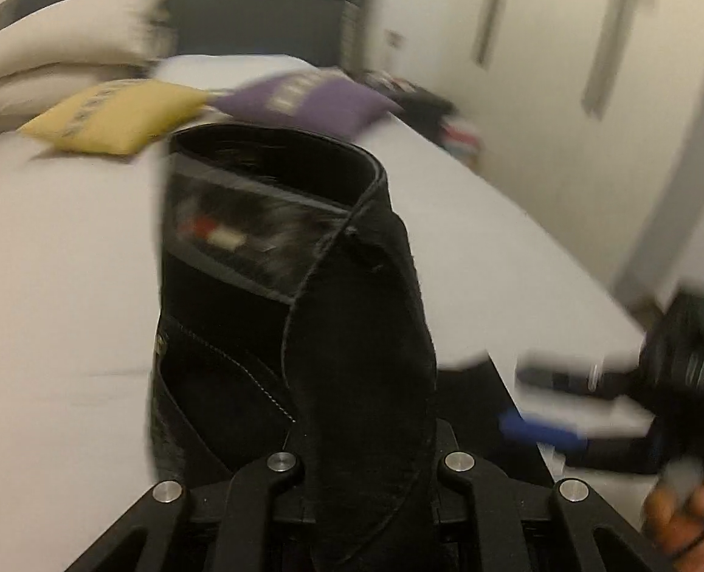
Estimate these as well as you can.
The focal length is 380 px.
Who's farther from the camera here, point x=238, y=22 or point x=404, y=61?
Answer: Of point x=238, y=22 and point x=404, y=61, the more remote from the camera is point x=404, y=61.
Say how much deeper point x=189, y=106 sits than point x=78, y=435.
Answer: From the camera, point x=189, y=106 is more distant than point x=78, y=435 by 57.5 cm.
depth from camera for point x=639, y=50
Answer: Point x=639, y=50 sits 91.2 cm from the camera.
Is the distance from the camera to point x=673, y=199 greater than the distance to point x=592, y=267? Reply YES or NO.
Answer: NO
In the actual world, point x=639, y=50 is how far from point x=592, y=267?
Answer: A straight line from point x=639, y=50 to point x=592, y=267 would be 95.2 cm long.
